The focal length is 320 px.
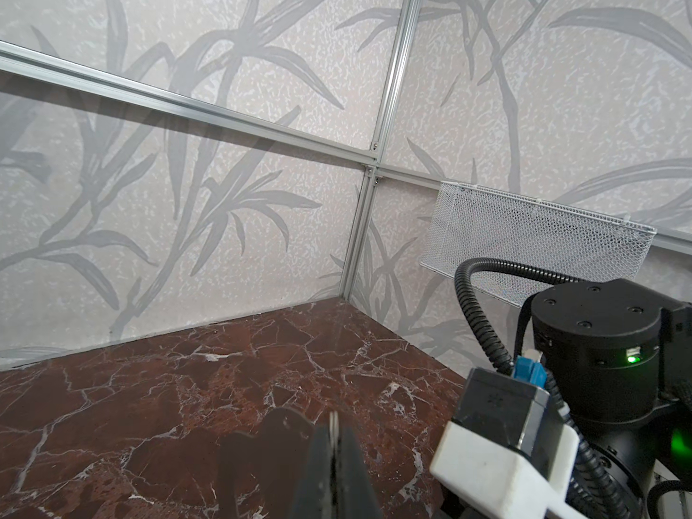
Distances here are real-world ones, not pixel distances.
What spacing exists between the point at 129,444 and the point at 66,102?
43.4 cm

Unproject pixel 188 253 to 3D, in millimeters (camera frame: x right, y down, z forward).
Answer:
(-313, -11, 619)

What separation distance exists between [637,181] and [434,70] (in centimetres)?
48.1

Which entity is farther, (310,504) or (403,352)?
(403,352)

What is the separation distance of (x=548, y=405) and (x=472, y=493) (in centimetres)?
3.9

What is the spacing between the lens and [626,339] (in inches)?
6.31

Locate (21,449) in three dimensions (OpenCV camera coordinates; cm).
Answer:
(-36.4, 19.9, 34.2)

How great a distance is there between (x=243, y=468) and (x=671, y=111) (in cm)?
82.0

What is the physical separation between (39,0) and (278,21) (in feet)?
1.167

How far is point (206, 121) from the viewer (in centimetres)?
53.1

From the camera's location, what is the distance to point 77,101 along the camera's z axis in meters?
0.433

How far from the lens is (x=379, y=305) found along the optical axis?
3.093ft

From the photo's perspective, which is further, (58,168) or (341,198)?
(341,198)

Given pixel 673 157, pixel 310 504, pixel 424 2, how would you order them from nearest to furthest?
1. pixel 310 504
2. pixel 673 157
3. pixel 424 2

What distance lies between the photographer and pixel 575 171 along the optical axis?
2.046ft

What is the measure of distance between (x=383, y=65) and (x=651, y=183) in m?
0.614

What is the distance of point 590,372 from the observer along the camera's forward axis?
17.0cm

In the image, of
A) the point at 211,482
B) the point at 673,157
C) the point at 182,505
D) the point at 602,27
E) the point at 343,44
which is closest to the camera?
the point at 182,505

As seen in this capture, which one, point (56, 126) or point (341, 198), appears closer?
point (56, 126)

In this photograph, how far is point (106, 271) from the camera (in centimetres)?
52.5

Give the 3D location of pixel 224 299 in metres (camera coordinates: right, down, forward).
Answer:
(-0.276, 0.085, 0.707)

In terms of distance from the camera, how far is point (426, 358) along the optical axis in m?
0.738

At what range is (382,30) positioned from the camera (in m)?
0.792
